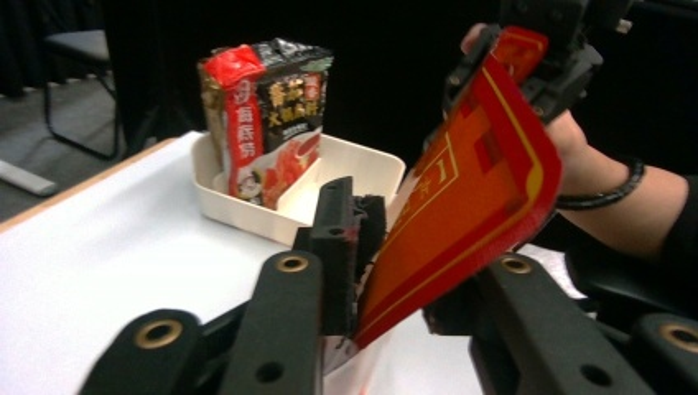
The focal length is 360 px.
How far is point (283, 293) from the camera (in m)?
0.065
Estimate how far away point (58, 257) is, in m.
0.350
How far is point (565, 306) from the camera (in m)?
0.061
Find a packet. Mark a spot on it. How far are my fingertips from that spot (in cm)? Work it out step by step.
Where the fingertips would meet: pixel (381, 218), depth ≈ 11.2 cm
Packet: pixel (262, 78), depth ≈ 36.2 cm
Forward = object depth − fingertip depth = 36.2 − 11.2 = 25.0 cm
Right of the fingertips ≈ -9.7 cm
Down from the fingertips ≈ -12.8 cm
Total distance = √(forward² + right² + down²) = √(25.0² + (-9.7)² + (-12.8)²) = 29.7 cm
